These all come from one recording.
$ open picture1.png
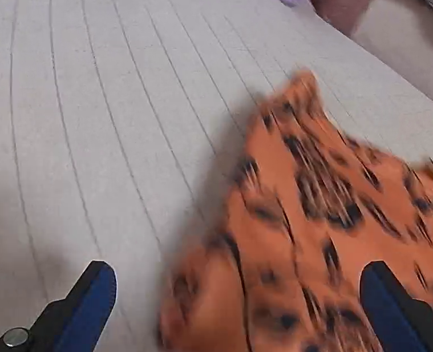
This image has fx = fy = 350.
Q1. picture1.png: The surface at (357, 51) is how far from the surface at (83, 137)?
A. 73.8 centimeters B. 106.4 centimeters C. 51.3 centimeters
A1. C

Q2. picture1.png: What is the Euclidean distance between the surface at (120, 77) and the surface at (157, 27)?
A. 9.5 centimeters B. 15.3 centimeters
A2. A

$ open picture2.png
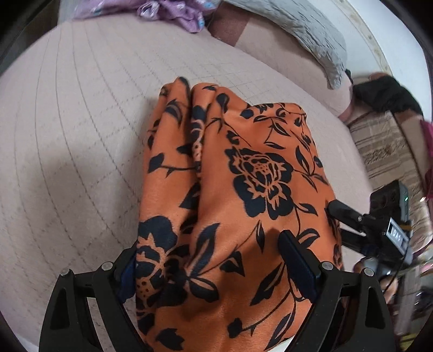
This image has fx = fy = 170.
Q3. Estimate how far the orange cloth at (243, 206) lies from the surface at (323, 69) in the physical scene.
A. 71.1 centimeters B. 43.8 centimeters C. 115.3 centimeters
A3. A

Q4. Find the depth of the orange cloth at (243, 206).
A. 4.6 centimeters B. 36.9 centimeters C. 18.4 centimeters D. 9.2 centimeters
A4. D

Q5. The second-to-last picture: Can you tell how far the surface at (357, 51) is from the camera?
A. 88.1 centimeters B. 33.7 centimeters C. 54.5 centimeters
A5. C

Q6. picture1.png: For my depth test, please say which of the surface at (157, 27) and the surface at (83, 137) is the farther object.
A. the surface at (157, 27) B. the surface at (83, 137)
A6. A

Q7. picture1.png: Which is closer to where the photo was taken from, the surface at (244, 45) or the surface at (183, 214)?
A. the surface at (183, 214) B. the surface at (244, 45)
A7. A

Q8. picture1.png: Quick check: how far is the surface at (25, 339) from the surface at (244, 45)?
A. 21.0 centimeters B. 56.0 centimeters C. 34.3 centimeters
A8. C

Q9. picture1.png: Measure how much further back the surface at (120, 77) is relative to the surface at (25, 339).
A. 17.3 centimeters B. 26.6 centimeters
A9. A

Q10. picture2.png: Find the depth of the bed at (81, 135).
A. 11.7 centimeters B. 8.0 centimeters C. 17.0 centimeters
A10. A

